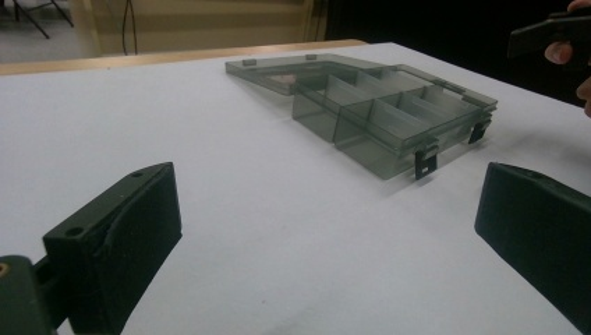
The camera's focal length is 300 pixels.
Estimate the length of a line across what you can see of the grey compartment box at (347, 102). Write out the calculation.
Actual span ≈ 29.1 cm
Endpoints: (240, 61), (455, 145)
Span in the image = √((455 − 240)² + (145 − 61)²) = 231 px
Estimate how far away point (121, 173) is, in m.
0.215
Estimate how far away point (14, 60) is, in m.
1.893
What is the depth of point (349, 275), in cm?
17.3
